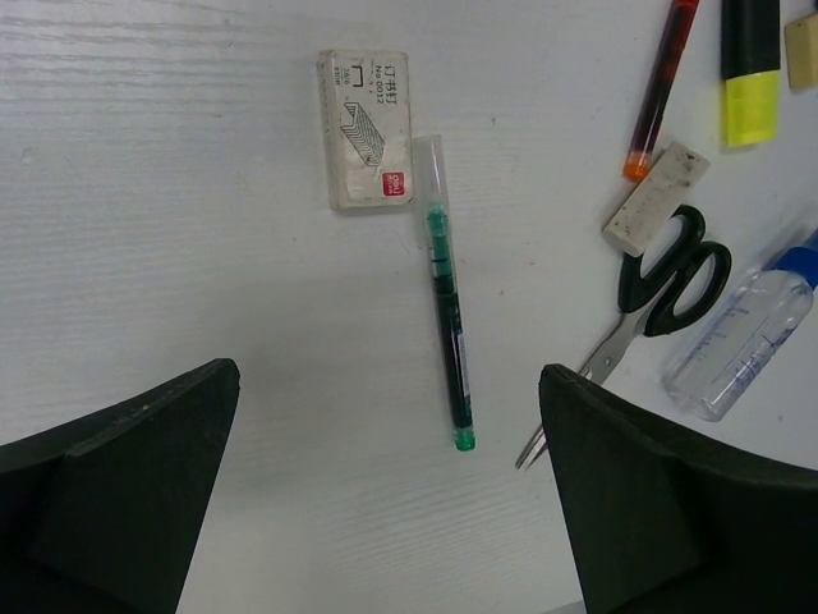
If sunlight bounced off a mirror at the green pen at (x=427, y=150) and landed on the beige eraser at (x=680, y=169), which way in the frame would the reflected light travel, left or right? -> right
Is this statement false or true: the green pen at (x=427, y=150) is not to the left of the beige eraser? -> false
